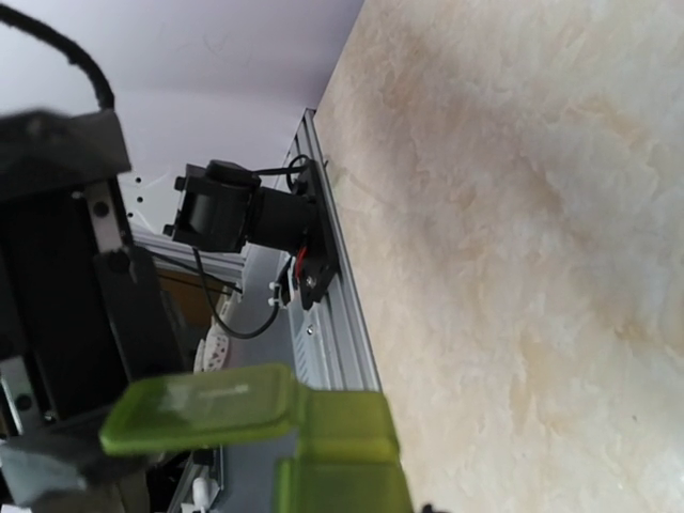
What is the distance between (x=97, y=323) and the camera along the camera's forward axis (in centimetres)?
17.3

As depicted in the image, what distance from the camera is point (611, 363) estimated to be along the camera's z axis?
0.674 feet

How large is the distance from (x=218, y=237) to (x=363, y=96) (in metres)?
0.202

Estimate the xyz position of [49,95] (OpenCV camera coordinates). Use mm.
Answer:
(-385, -216, 665)

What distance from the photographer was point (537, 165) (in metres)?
0.275

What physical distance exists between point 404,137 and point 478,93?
9.7 cm

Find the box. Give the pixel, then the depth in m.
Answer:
[337, 454], 0.097 m

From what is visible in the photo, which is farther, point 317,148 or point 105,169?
point 317,148

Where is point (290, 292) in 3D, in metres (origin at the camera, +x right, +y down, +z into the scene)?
(-0.052, 0.039, 0.604)

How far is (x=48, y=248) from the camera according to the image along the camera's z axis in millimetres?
169

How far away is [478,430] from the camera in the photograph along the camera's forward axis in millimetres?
273

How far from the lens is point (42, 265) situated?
16.7cm

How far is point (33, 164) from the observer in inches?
5.88

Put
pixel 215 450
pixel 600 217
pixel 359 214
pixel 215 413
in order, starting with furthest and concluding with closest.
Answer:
pixel 215 450
pixel 359 214
pixel 600 217
pixel 215 413

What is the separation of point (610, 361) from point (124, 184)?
0.429 metres

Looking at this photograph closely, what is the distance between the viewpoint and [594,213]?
231 mm

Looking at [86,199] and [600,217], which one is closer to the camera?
[86,199]

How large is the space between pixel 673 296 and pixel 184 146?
692 millimetres
